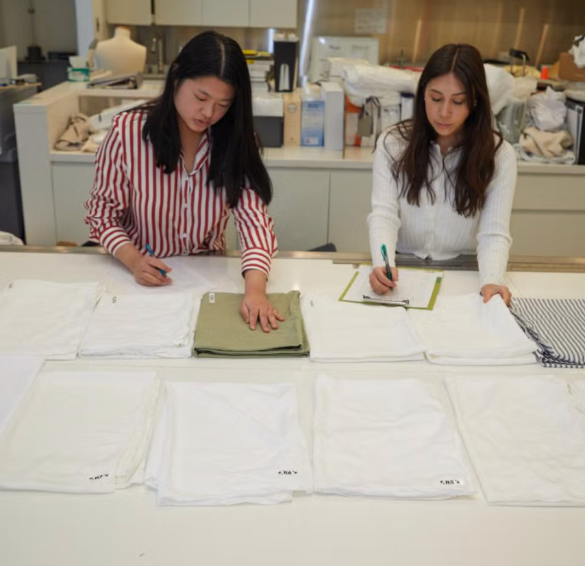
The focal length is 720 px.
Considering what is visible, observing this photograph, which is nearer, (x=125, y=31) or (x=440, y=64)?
(x=440, y=64)

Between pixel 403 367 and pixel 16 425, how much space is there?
679mm

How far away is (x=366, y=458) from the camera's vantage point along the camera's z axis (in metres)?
1.08

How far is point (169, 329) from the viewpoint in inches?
56.1

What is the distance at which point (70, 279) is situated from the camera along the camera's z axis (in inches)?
66.1

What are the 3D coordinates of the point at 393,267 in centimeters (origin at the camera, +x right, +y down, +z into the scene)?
(24, -4, 169)

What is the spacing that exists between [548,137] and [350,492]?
2.51 m

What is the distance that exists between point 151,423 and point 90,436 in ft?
0.32

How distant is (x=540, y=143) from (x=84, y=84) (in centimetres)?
209

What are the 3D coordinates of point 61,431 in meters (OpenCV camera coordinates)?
(-0.36, 0.23, 1.11)

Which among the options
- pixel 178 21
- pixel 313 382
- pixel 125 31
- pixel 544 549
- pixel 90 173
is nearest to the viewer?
pixel 544 549

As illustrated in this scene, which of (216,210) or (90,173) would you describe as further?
(90,173)

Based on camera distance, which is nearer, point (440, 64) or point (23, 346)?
point (23, 346)

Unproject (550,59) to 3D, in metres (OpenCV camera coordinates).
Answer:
(1.90, -1.65, 5.32)

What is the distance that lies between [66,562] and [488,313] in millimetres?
979

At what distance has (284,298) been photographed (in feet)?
5.21

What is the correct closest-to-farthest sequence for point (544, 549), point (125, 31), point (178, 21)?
point (544, 549)
point (125, 31)
point (178, 21)

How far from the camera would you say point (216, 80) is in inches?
60.2

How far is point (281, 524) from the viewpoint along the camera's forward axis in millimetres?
963

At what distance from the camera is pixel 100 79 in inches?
133

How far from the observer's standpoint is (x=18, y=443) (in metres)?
1.08

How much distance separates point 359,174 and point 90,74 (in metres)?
1.47

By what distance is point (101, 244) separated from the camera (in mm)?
1766
